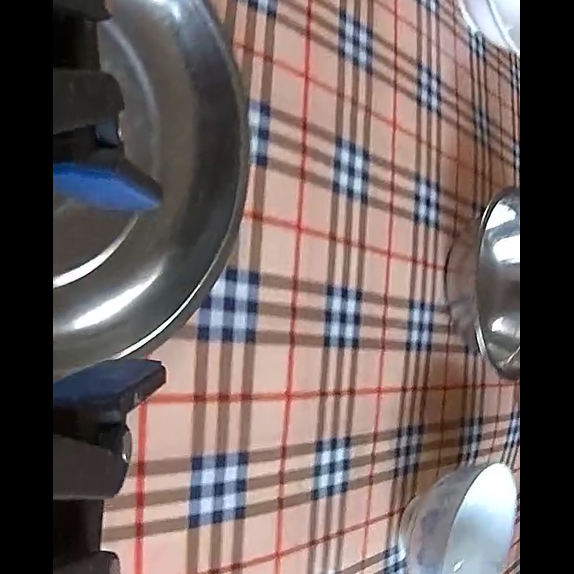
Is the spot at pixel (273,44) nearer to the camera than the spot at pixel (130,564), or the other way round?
spot at pixel (130,564)
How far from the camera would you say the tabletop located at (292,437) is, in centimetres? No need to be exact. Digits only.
35
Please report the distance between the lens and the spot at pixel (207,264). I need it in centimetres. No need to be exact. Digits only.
26
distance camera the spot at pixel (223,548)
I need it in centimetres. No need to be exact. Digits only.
30
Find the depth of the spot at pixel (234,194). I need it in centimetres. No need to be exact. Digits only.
28
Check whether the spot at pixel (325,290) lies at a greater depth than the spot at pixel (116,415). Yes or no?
yes
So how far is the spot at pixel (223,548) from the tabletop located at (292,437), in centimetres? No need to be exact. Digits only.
8
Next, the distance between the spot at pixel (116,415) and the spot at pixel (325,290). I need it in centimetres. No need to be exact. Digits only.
28
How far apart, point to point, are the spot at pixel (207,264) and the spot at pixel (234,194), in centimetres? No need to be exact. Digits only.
4
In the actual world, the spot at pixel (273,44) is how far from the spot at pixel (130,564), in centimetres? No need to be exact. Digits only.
30
